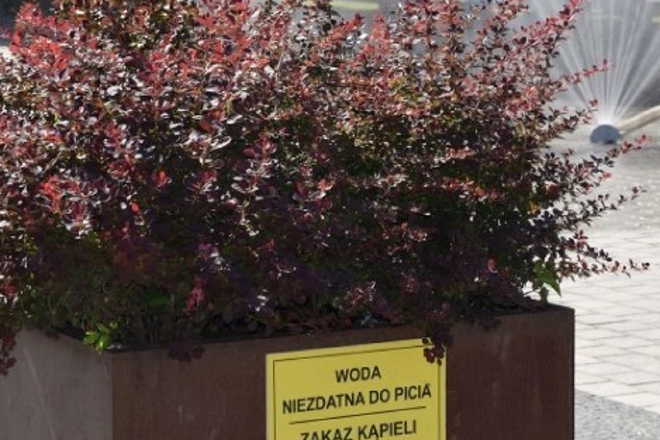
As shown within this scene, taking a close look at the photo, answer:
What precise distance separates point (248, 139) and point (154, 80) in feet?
0.96

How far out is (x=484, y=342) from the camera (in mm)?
5897

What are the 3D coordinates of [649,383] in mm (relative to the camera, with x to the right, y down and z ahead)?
(1290, 659, 12018)

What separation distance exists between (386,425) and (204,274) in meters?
0.65

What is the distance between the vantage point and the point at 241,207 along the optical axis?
5.42 metres

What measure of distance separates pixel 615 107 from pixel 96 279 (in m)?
25.6

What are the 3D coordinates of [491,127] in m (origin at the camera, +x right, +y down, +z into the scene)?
(0.33, -0.19, 6.08)

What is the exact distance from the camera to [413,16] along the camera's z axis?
6520 mm

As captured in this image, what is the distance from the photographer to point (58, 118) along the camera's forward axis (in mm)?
5708

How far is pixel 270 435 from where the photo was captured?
5570mm

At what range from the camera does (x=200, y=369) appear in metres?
5.43

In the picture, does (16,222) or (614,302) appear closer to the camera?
(16,222)

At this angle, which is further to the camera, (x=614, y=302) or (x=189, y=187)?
(x=614, y=302)

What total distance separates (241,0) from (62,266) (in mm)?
1024

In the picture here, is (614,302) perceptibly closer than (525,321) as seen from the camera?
No

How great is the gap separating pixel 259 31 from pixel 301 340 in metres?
0.80

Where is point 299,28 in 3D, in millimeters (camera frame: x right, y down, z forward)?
(-65, -403, 6286)

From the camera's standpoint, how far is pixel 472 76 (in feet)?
20.8

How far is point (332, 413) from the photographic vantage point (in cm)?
570

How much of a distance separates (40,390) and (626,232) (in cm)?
1260

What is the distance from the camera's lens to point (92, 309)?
5428 mm
